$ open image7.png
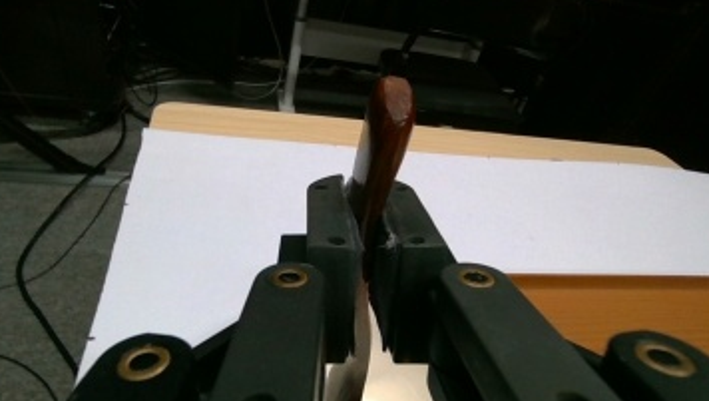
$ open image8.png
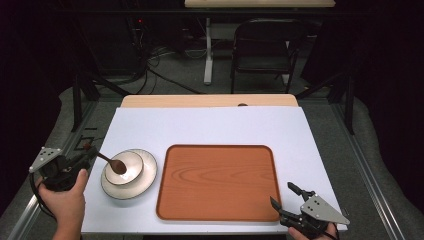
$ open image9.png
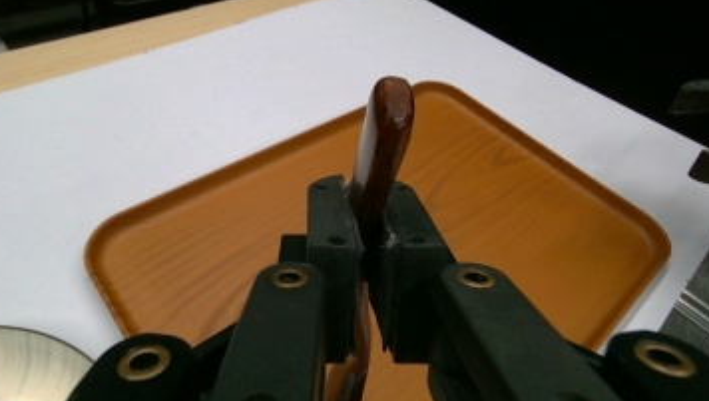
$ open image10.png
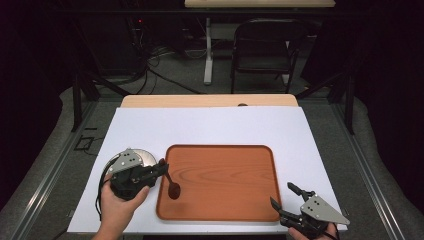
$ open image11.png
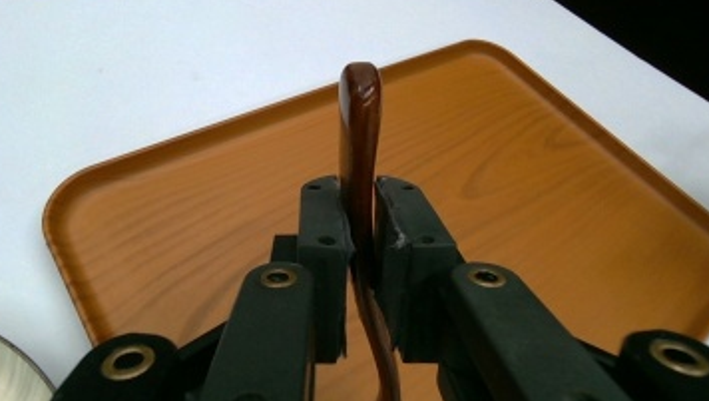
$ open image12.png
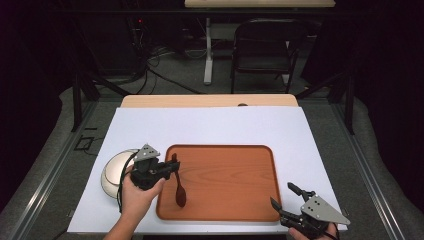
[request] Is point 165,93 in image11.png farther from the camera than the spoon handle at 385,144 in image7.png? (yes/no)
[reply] Yes
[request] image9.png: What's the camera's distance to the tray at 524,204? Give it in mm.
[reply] 379 mm
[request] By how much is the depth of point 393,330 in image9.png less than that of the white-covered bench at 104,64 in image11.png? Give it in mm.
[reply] 205 mm
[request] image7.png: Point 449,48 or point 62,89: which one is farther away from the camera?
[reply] Point 449,48
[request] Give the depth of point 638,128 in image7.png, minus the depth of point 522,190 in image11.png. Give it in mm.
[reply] 1140 mm
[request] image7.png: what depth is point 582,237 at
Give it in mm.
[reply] 459 mm
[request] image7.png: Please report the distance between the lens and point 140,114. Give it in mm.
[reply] 1616 mm
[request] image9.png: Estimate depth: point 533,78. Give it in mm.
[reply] 531 mm
